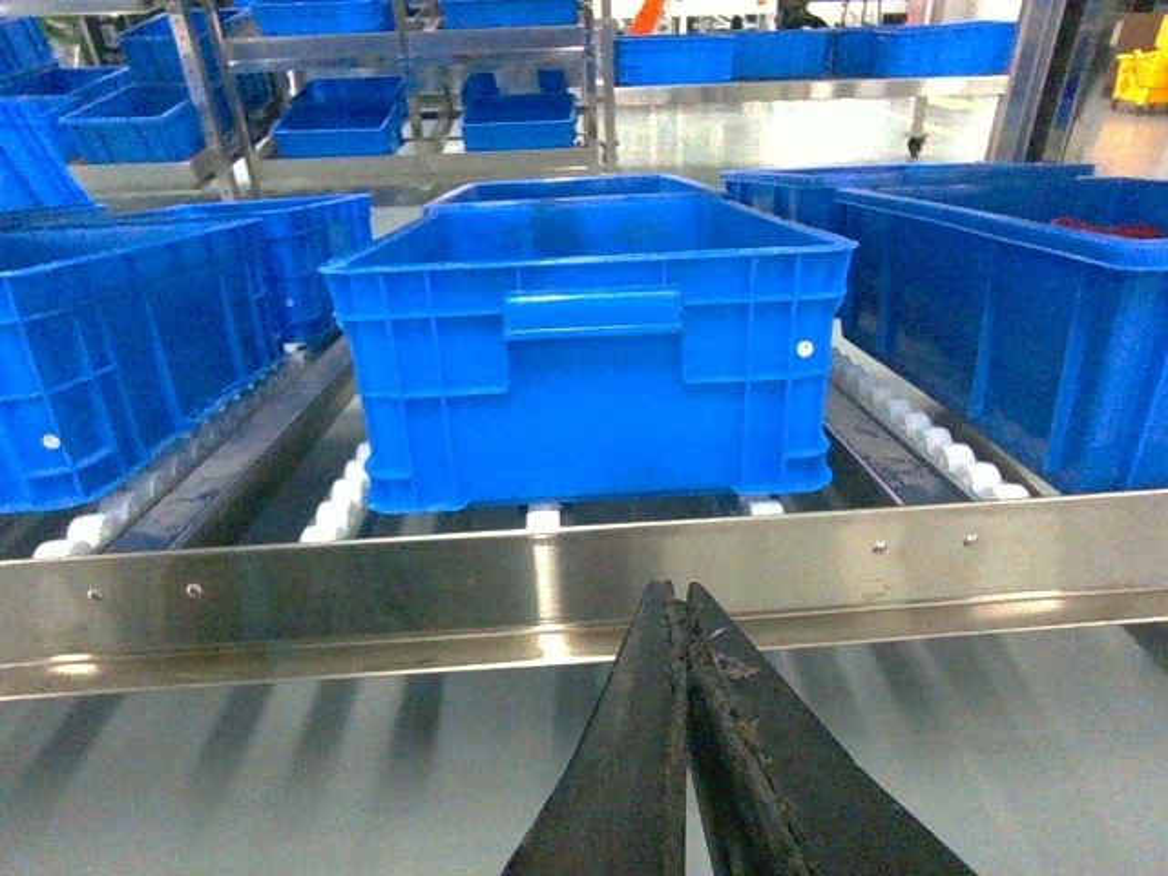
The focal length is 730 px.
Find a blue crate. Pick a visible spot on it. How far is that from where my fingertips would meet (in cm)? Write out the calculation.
Where the fingertips would meet: at (662, 619), depth ≈ 10.1 cm
Blue crate: at (595, 347), depth ≈ 44.5 cm
Forward = object depth - fingertip depth = 44.5 - 10.1 = 34.4 cm
Right of the fingertips ≈ -1.0 cm
Down from the fingertips ≈ -8.8 cm
Distance = sqrt(forward^2 + right^2 + down^2) = sqrt(34.4^2 + (-1.0)^2 + (-8.8)^2) = 35.5 cm
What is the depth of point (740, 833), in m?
0.074
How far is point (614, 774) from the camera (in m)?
0.066
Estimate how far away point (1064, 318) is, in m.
0.467
